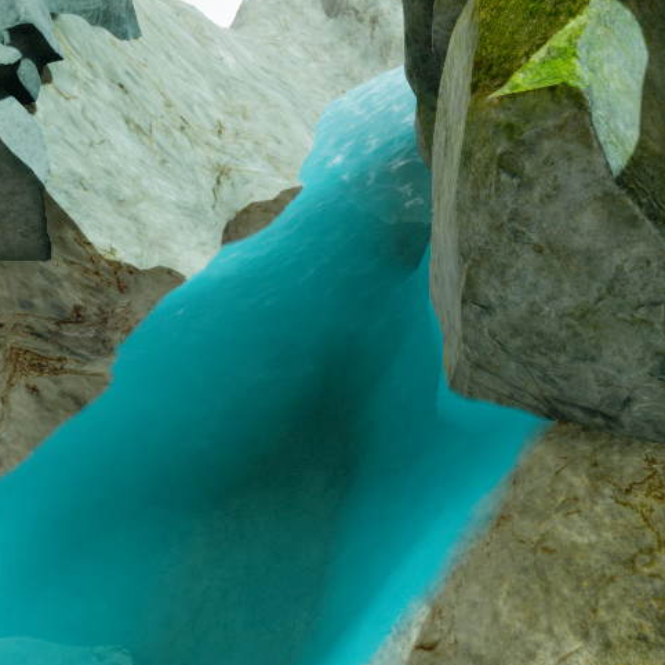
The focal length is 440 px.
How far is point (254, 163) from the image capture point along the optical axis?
2055 centimetres

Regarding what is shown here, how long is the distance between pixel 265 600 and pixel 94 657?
4191mm

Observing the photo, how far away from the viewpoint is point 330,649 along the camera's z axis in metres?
9.06

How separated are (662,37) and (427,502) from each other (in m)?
8.40

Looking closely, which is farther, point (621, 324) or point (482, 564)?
point (482, 564)

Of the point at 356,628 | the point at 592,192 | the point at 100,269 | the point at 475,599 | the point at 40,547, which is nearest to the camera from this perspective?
the point at 592,192

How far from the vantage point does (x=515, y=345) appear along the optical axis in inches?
245

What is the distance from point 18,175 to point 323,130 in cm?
1749

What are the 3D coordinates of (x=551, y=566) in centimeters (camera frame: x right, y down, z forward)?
(278, 295, 544)

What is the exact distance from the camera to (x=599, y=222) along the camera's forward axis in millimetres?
4590

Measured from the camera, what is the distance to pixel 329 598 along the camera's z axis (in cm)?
1069

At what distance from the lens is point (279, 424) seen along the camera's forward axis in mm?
15545

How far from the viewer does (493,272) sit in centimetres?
570

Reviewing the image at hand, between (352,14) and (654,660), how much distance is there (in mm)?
39497

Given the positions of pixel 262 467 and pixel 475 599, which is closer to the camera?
pixel 475 599

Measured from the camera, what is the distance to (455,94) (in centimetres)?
651

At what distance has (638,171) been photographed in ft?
14.1

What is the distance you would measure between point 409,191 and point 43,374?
2148cm

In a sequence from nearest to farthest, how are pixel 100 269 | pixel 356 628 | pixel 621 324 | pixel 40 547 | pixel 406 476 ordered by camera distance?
pixel 621 324 → pixel 356 628 → pixel 406 476 → pixel 40 547 → pixel 100 269

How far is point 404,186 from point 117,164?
16267 mm

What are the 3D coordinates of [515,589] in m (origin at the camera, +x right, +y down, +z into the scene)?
(2.32, 3.22, 5.45)

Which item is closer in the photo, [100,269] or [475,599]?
[475,599]

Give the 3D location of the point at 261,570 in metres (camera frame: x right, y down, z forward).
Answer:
(-2.02, 7.00, 13.44)
